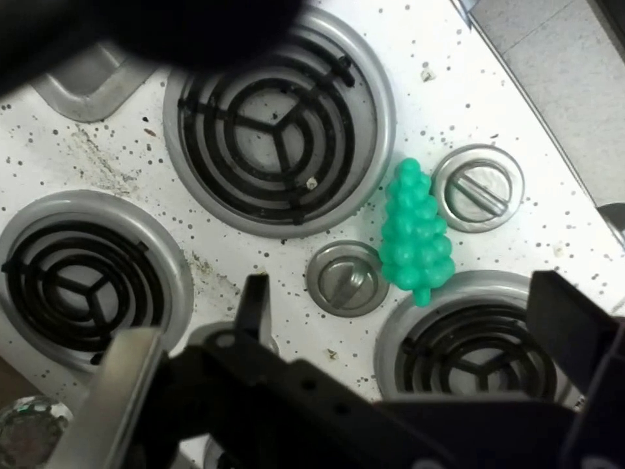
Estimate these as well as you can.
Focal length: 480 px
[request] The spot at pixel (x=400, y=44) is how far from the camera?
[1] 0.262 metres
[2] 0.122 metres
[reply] 1
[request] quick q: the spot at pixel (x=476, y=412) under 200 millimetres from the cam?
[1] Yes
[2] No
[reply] 1
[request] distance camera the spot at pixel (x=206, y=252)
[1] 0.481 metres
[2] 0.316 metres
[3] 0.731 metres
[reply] 2
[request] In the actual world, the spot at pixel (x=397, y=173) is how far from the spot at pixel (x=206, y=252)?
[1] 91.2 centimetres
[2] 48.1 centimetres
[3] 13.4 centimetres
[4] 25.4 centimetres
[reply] 3
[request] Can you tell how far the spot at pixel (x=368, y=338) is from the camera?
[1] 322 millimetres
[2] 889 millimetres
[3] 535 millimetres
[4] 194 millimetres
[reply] 1
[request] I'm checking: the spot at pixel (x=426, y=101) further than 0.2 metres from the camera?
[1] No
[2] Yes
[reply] 2
